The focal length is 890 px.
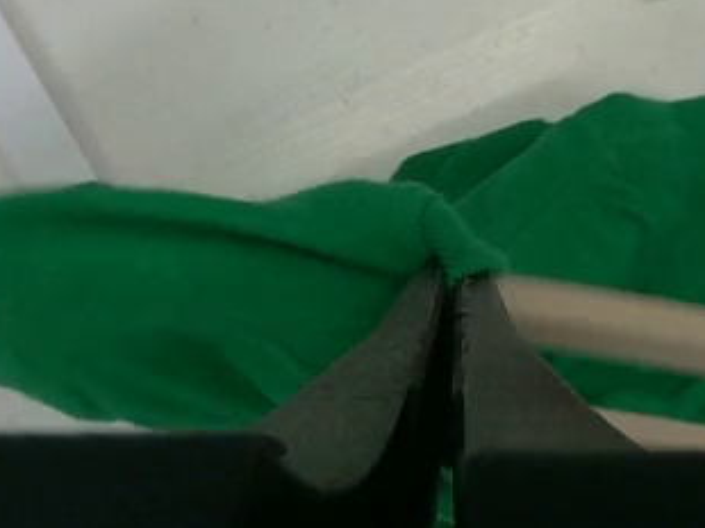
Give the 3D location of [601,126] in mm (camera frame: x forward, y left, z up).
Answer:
(420, -122, 67)

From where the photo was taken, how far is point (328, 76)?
1.462 ft

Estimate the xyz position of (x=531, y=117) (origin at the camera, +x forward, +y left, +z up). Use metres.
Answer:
(0.449, -0.093, 0.076)

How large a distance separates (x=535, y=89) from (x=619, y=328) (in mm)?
320

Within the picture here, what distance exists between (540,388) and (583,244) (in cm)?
33.6

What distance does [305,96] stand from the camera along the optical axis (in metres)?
0.445

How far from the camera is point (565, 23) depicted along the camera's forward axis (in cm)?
44.8

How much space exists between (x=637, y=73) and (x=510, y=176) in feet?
0.359

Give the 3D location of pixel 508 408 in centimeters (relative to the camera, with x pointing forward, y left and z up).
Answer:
(8.1, -1.4, -1.3)

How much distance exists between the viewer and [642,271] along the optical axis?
1.389 ft

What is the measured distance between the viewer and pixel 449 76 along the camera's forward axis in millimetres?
447

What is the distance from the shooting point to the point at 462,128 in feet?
1.471

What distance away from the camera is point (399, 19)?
0.446 metres

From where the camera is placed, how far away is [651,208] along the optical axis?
0.419 metres

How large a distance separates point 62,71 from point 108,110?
0.028 metres

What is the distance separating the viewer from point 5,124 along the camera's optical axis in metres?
0.422

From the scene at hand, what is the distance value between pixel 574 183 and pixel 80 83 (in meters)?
0.241
